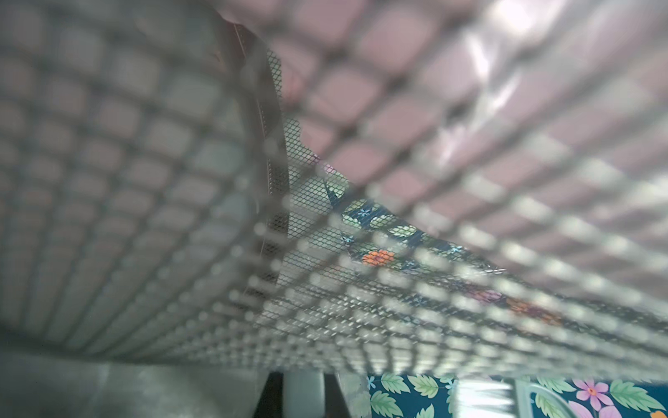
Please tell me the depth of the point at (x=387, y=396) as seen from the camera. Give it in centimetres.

The point at (x=387, y=396) sits about 71.5 cm away.

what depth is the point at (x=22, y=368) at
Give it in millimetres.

It's 53 mm away.

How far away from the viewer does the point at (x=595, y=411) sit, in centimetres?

Roughly 63.9 cm.

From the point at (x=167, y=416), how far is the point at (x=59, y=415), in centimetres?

Just about 3.8 cm.

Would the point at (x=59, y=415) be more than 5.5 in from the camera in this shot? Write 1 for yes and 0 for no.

0

